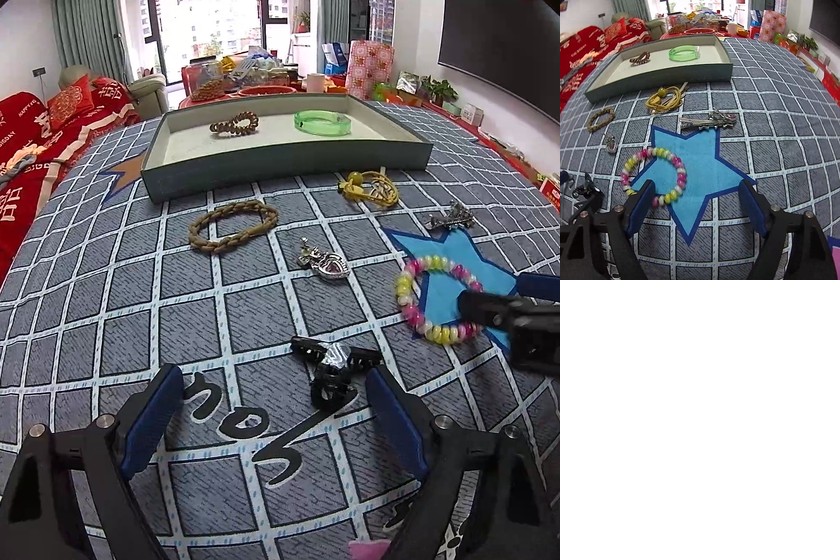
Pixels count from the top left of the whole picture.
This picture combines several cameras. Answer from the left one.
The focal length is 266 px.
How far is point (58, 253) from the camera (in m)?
0.182
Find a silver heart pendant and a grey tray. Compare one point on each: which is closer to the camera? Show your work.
Silver heart pendant: pixel (325, 261), depth ≈ 15.5 cm
Grey tray: pixel (284, 166), depth ≈ 20.9 cm
Depths: 15.5 < 20.9
Closer: silver heart pendant
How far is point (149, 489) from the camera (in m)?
0.087
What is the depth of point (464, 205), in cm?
20.2
